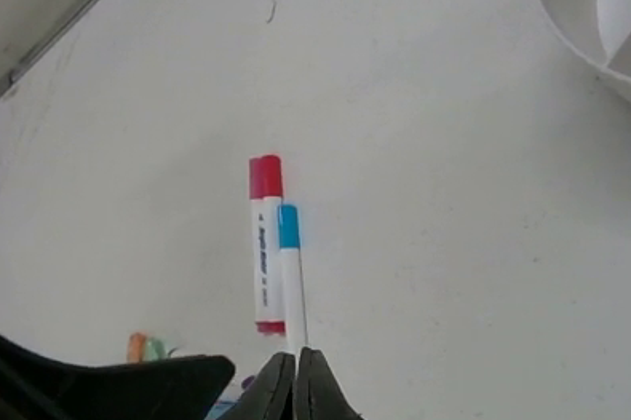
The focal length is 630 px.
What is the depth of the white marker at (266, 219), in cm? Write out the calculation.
Physical size ~ 12.3 cm
Opposite edges: (265, 155), (269, 332)
Size in pixels = sqrt((269 - 265)**2 + (332 - 155)**2) = 177 px
Distance from the camera = focal length * physical size / size in pixels = 630 * 12.3 / 177 = 43.8 cm
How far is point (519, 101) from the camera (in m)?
0.325
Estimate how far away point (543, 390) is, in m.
0.307
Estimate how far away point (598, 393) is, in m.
0.290
